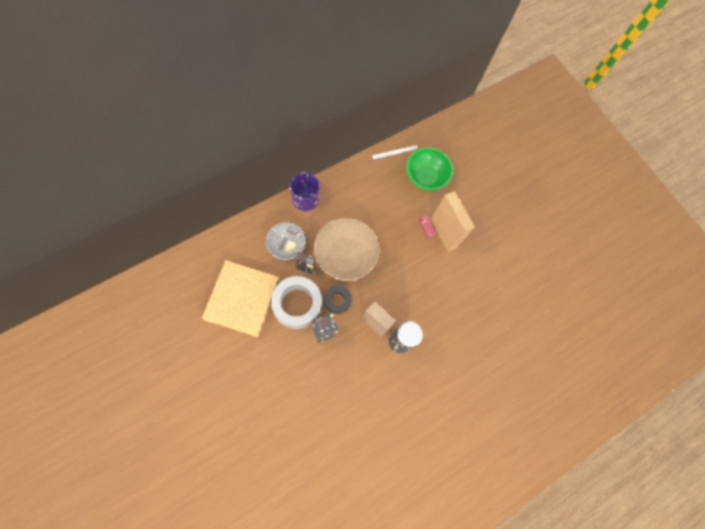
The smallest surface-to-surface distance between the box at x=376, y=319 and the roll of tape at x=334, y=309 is 39 mm.
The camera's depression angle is 72 degrees.
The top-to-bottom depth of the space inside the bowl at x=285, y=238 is 25 mm.
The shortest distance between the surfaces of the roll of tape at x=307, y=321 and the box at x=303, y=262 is 26 mm.
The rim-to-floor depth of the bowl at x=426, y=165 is 36 mm.
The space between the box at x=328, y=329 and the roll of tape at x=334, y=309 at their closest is 21 mm.
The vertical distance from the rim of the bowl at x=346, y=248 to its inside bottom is 46 mm.
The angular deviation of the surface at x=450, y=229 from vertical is 0 degrees.
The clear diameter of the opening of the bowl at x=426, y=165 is 112 mm.
